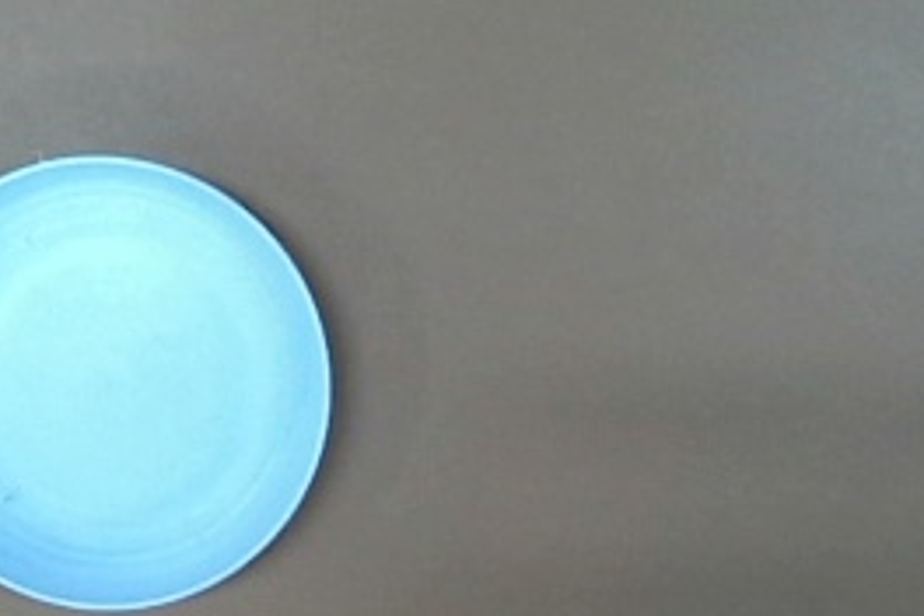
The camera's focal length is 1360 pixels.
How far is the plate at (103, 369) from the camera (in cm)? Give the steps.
True size ≈ 19.8 cm
Opposite edges: (103, 159), (103, 607)
Size in pixels = 607 - 159 = 448 px
Depth = focal length * true size / size in pixels = 1360 * 19.8 / 448 = 60.1 cm
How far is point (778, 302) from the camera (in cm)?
59.9
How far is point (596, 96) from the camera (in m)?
0.586
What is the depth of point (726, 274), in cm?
59.7
